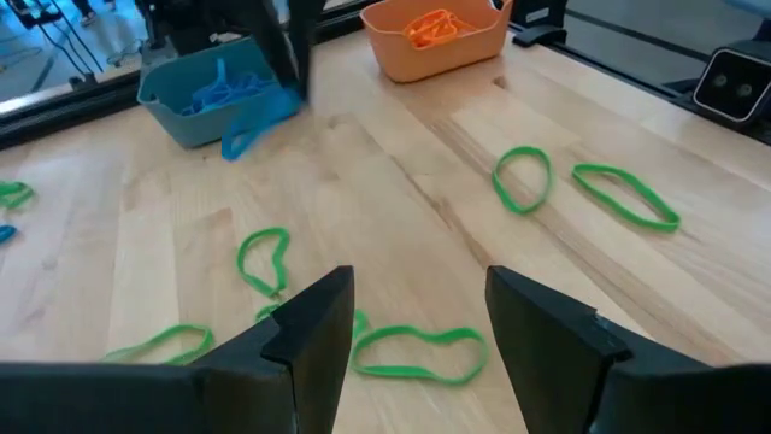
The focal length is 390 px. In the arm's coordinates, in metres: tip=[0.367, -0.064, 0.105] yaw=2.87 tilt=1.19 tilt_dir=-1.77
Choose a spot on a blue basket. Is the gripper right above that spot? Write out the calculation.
Blue basket: at (170, 84)
Spot straight below the gripper: (452, 433)
Error right in the picture ≈ -0.264 m
Error up in the picture ≈ 0.349 m
Picture right, in the arm's axes = (cos(yaw), sin(yaw)) = (cos(2.87), sin(2.87)) = (-0.963, 0.268)
Picture up, in the arm's axes = (-sin(yaw), cos(yaw)) = (-0.268, -0.963)
Move = error right × picture right + error up × picture up = -0.264 × (-0.963, 0.268) + 0.349 × (-0.268, -0.963) = (0.161, -0.407) m
Goal = tip + move = (0.367, -0.064) + (0.161, -0.407) = (0.528, -0.471) m
Distance to move = √(0.161² + (-0.407)²) = 0.438 m
Lined up (within 0.02 m)? 0.438 ≥ 0.02, so no
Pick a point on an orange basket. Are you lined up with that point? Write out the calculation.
Orange basket: at (431, 35)
Spot straight below the gripper: (452, 433)
Error right in the picture ≈ 0.026 m (as if seen from straight overhead; perspective puts the point's pixel left of the landing spot)
Error up in the picture ≈ 0.369 m
Picture right, in the arm's axes = (cos(yaw), sin(yaw)) = (cos(2.87), sin(2.87)) = (-0.963, 0.268)
Picture up, in the arm's axes = (-sin(yaw), cos(yaw)) = (-0.268, -0.963)
Move = error right × picture right + error up × picture up = 0.026 × (-0.963, 0.268) + 0.369 × (-0.268, -0.963) = (-0.124, -0.348) m
Goal = tip + move = (0.367, -0.064) + (-0.124, -0.348) = (0.243, -0.412) m
Distance to move = √((-0.124)² + (-0.348)²) = 0.369 m
Lined up (within 0.02 m)? 0.369 ≥ 0.02, so no
